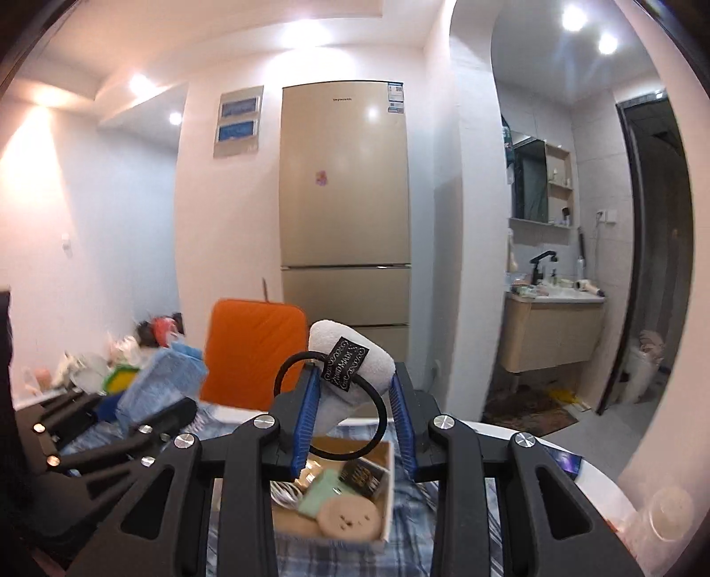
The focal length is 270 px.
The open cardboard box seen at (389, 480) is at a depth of 0.303 metres.
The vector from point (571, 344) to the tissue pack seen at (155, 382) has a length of 1.756 metres.
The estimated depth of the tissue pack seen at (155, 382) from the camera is 0.126 metres.
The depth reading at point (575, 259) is 1.492 metres.
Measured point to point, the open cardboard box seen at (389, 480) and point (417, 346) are 1.417 metres apart.
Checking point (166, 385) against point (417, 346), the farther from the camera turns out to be point (417, 346).
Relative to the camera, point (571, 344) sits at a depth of 1.196 metres.
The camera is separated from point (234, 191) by 1.450 metres.
